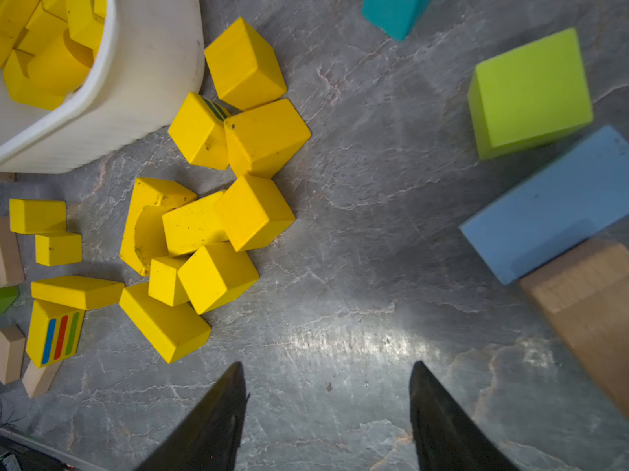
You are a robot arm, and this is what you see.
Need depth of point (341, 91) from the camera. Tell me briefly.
148 millimetres or so.
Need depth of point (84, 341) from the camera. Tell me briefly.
281 millimetres or so.
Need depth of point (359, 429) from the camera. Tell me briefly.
157 millimetres or so.
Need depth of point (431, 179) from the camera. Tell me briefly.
131 millimetres or so.
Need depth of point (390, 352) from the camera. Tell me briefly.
146 millimetres or so.
